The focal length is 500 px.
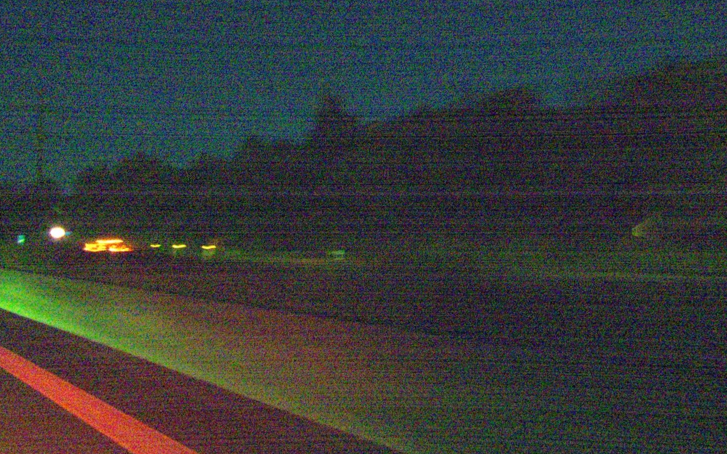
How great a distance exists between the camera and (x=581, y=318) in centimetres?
349

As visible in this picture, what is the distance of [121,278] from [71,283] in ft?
3.33

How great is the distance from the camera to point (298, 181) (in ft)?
154

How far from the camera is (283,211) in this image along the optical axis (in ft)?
138

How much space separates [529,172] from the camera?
104 ft

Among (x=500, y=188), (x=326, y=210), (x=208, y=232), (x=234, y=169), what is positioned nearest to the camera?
(x=500, y=188)

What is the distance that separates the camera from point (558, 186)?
95.0 ft

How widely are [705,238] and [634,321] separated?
77.1 feet

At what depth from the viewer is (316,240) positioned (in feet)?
121

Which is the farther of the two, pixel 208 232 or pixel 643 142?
pixel 208 232

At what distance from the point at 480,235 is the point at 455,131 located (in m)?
9.15

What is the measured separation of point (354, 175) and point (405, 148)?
439cm

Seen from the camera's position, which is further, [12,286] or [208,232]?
[208,232]

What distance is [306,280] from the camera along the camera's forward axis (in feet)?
19.8

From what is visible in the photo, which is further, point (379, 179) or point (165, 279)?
point (379, 179)

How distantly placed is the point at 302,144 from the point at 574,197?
28535mm

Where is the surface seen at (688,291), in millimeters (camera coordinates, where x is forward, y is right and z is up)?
(3259, 2143, -412)

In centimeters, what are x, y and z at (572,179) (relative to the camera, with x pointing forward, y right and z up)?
(2864, 1210, 264)

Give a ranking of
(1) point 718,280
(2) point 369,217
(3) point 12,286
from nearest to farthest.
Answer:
(1) point 718,280 < (3) point 12,286 < (2) point 369,217

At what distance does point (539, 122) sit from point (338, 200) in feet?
59.1

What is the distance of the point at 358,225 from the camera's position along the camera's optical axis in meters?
38.1

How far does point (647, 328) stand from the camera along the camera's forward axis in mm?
2992

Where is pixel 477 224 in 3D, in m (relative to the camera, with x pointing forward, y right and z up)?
(28.92, 6.60, 0.15)
